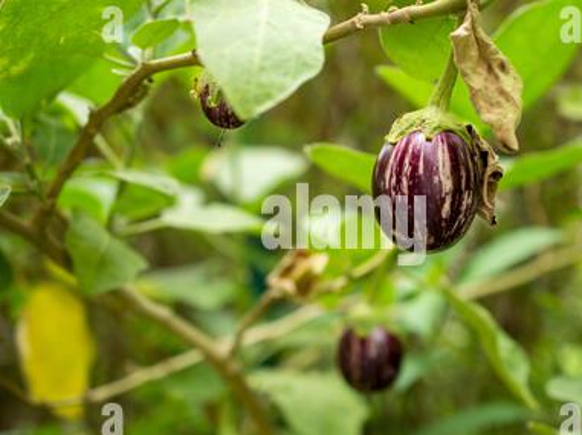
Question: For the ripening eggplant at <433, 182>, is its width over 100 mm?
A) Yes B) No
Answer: B)

